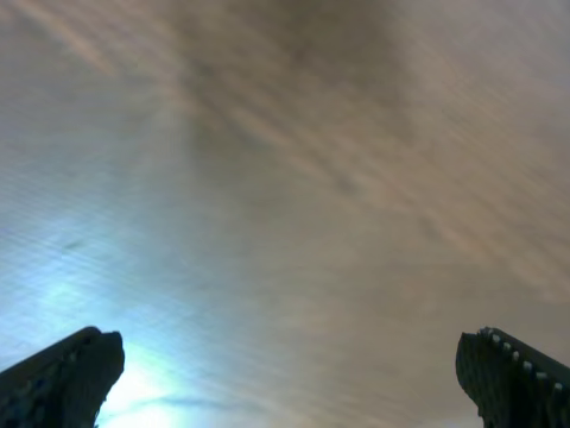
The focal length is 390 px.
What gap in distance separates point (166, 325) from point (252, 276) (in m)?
0.067

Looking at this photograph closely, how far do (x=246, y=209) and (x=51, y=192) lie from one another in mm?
122

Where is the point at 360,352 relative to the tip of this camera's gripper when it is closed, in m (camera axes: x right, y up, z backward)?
(0.061, -0.080, -0.220)

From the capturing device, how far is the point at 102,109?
23.9 centimetres

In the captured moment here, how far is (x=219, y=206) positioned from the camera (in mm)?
267

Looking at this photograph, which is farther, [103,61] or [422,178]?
[422,178]

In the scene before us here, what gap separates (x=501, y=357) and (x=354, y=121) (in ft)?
0.740

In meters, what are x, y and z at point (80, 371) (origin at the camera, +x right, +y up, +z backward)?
(-0.046, -0.035, -0.087)

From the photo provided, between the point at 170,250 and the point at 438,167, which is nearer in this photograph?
the point at 170,250

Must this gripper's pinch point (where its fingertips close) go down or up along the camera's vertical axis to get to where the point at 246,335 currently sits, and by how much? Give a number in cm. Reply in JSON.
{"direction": "down", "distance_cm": 5.6}

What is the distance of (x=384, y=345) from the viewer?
0.320 metres

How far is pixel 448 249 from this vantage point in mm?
326

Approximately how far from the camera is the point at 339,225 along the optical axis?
0.965 ft

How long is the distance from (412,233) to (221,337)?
0.171m

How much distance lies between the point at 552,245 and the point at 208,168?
32.8 centimetres

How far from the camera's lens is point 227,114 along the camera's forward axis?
10.25 inches

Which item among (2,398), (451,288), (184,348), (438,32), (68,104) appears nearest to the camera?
(2,398)

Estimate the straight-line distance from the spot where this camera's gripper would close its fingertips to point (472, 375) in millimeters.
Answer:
49

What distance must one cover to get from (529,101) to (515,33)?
0.058 metres

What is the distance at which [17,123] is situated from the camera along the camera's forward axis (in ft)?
0.747

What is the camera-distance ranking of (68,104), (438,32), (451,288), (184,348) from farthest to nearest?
(451,288)
(438,32)
(184,348)
(68,104)

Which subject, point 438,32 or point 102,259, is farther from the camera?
point 438,32

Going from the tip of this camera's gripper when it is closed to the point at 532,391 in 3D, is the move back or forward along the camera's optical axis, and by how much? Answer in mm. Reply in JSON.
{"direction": "back", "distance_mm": 21}

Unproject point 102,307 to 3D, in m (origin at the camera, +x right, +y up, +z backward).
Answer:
(-0.120, -0.061, -0.255)

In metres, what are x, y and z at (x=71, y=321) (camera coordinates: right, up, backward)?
(-0.138, -0.070, -0.251)

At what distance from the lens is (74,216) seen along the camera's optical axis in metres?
0.243

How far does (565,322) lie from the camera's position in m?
0.379
